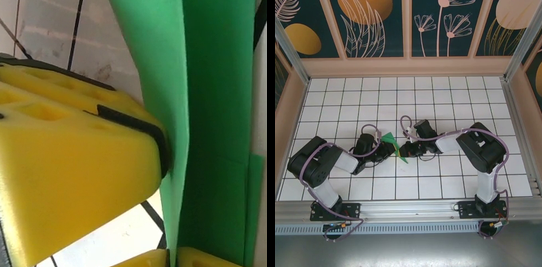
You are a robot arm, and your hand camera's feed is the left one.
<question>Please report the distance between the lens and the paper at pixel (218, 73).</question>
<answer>About 8.1 centimeters</answer>
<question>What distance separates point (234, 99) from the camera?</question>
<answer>About 7.8 centimeters</answer>
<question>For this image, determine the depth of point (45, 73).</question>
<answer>About 11.8 centimeters</answer>
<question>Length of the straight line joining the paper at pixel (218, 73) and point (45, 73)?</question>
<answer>About 6.5 centimeters</answer>
